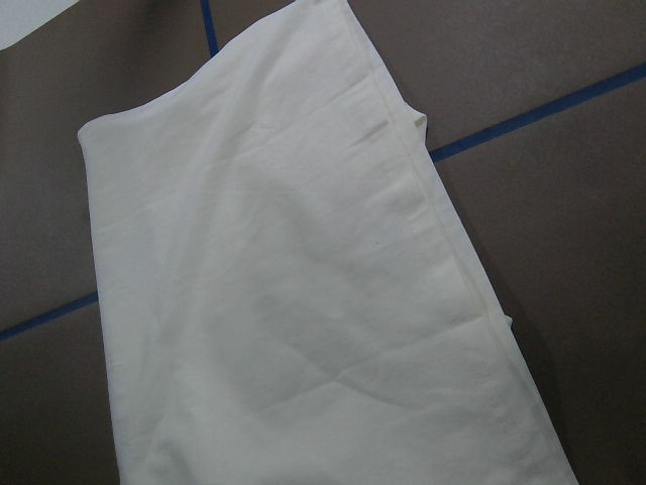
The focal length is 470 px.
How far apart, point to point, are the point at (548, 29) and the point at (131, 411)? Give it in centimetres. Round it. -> They're about 44 cm apart.
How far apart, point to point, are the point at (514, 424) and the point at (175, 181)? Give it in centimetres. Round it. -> They're about 35 cm apart.
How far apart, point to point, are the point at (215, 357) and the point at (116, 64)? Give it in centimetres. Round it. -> They're about 37 cm apart.
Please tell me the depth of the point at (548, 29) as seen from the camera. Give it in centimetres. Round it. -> Close to 35 cm.
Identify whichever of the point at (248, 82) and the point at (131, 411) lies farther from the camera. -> The more distant is the point at (248, 82).
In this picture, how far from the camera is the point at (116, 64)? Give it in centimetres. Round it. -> Depth: 54 cm.
